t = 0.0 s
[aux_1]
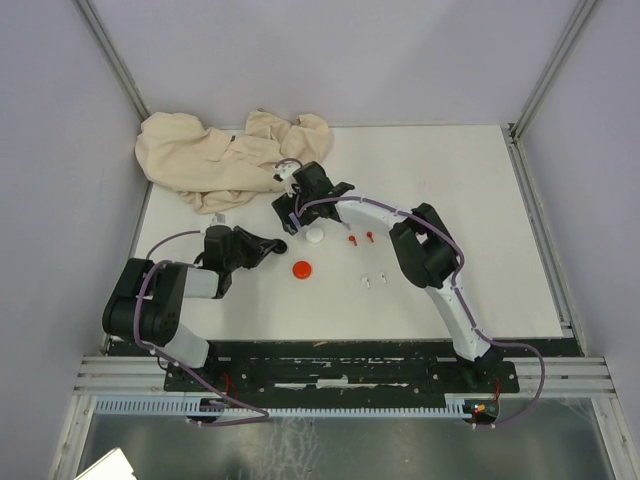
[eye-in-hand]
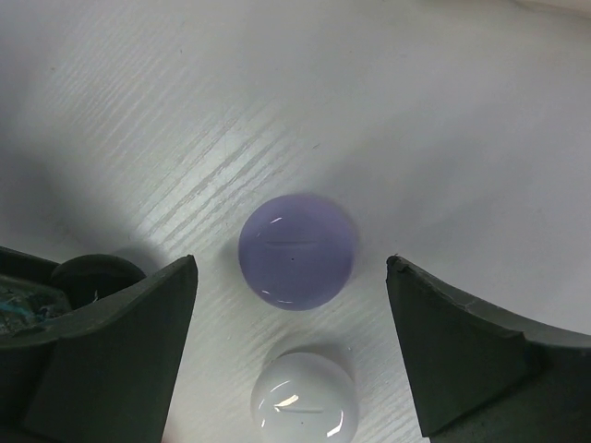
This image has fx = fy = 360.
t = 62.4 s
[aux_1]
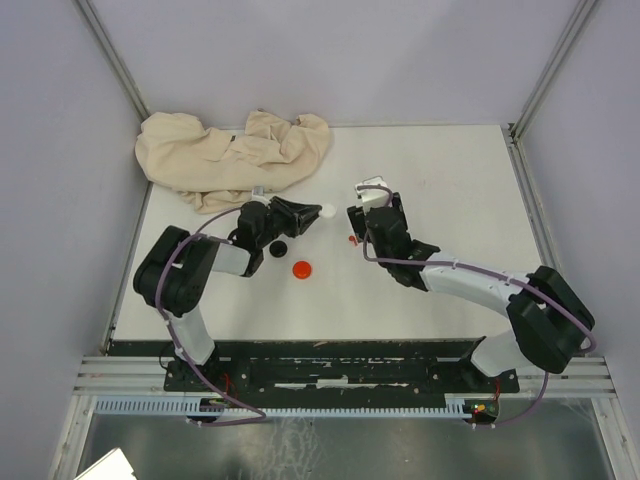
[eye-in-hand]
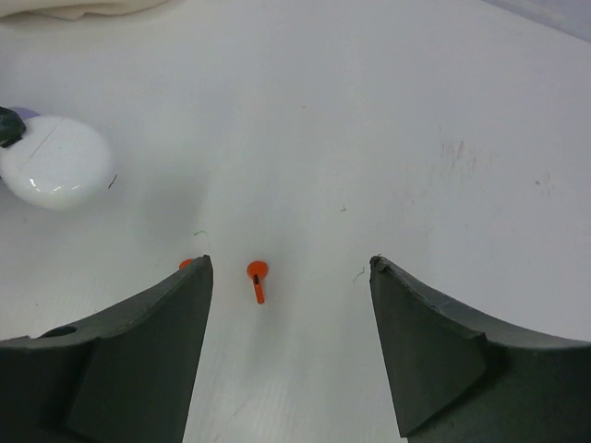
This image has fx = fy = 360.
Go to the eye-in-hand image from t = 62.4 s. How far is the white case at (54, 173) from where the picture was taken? The camera is 156 mm from the white case at (54, 173).
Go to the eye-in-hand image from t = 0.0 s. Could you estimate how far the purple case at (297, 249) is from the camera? Somewhere near 144 mm.
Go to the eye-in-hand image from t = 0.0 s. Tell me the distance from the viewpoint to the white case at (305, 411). 155 mm from the camera.
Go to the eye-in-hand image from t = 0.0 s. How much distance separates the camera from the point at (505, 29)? It's about 142 mm away.
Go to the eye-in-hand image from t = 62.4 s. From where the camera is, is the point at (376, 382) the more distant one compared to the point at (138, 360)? Yes
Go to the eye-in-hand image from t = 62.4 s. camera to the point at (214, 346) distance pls About 262 mm from the camera.
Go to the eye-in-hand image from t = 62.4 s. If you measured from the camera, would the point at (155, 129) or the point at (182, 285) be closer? It looks like the point at (182, 285) is nearer.
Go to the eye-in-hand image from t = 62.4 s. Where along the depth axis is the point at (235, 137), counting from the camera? Looks like 317 mm.
